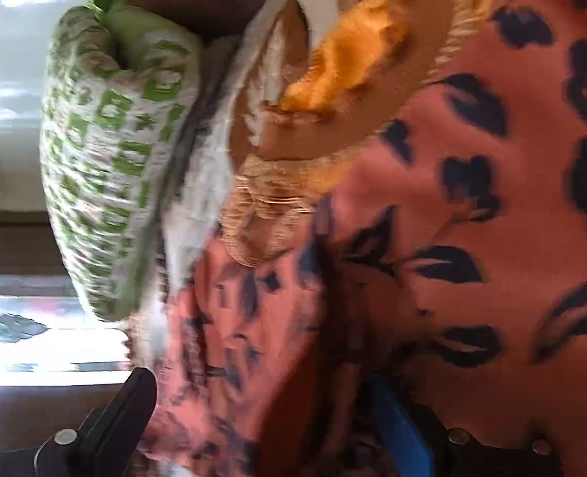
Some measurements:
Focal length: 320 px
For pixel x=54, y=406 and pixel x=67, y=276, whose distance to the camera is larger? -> Pixel x=67, y=276.
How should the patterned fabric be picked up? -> Pinch a loose fold gently and lift slowly so it doesn't snag or pull.
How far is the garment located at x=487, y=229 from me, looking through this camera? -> ~0.084 m.
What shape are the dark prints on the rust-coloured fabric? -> Leaf-like shapes
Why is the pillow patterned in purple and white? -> It's green and white, not purple.
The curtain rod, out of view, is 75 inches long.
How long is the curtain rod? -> The curtain rod is 75 inches long.
